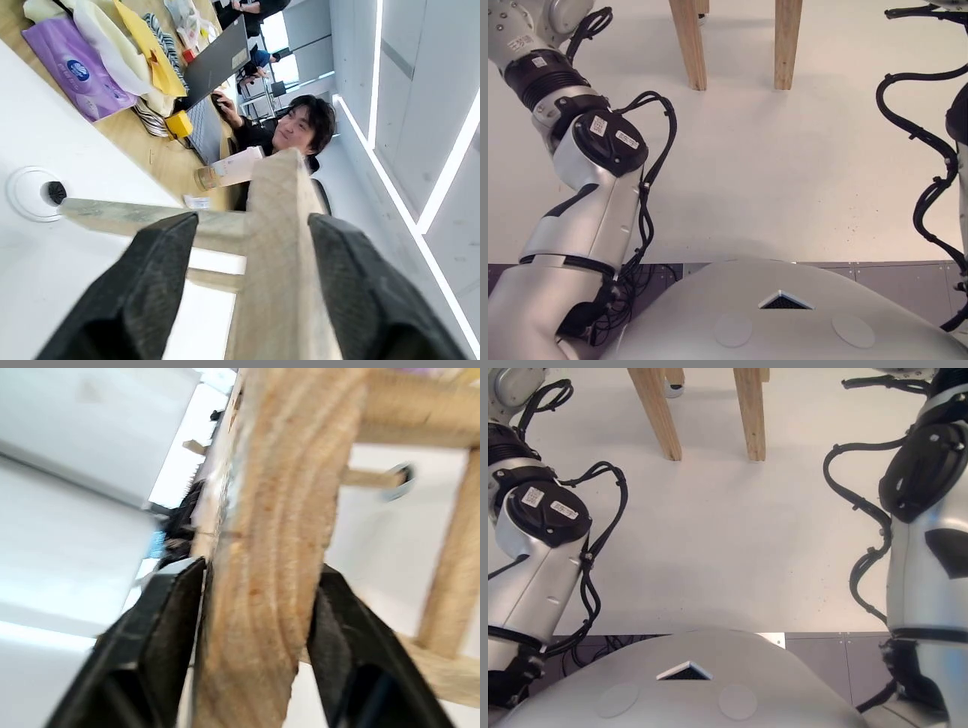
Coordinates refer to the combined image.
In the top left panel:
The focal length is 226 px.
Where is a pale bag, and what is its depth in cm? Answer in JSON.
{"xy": [112, 44], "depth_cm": 30.2}
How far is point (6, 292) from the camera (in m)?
0.188
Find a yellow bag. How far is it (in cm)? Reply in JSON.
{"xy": [151, 44], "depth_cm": 41.3}
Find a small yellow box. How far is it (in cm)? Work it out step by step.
Pixel: (178, 123)
Endpoints: (170, 131), (190, 121)
Apparent size = √((190 − 170)² + (131 − 121)²) = 22 px
Actual size ≈ 5.0 cm
Depth = focal length × actual size / apparent size = 226 × 5.0 / 22 = 51.4 cm
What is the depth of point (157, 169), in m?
0.439
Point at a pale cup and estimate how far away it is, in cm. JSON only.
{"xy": [228, 169], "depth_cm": 57.8}
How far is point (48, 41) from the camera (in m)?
0.256
